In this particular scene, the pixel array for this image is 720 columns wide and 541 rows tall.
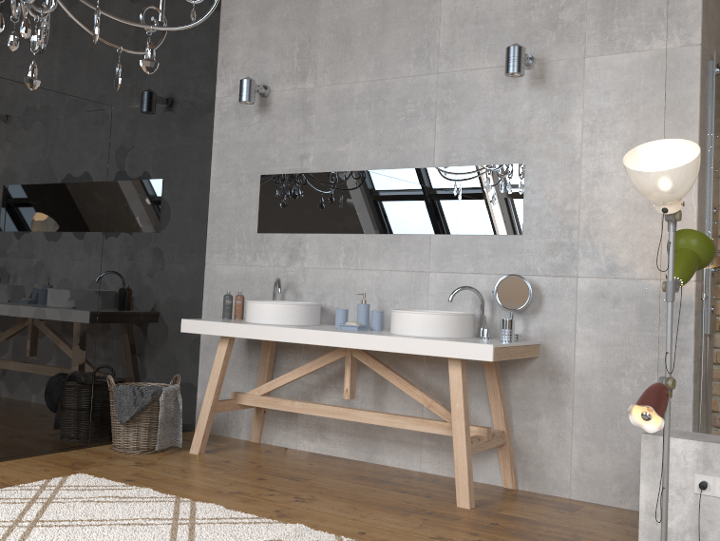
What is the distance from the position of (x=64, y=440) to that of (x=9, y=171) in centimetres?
153

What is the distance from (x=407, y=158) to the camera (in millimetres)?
4828

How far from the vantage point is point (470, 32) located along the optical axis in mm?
4627

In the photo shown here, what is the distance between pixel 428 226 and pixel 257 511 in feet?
5.95

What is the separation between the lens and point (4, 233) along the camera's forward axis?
4.50 meters

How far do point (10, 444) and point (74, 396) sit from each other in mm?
435

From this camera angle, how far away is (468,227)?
4577 mm

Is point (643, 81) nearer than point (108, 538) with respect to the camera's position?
No

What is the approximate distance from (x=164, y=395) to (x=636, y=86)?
3.06 m

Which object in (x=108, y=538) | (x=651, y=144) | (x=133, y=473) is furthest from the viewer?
(x=133, y=473)

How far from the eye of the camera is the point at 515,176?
4431mm

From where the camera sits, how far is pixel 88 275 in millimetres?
4943

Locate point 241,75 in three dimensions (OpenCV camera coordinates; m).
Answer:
(-0.79, -1.30, 5.59)

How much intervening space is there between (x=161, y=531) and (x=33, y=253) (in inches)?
76.7

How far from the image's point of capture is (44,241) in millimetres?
4694

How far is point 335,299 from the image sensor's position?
200 inches

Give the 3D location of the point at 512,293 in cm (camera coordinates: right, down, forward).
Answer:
(78, 12, 430)

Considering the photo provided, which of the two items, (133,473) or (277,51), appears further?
(277,51)

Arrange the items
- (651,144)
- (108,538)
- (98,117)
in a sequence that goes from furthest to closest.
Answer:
(98,117), (108,538), (651,144)

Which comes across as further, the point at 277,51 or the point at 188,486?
the point at 277,51

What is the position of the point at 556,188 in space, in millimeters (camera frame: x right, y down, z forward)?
(1015, -422, 4307)

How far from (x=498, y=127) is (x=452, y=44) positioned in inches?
22.9

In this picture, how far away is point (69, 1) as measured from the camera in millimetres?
4762
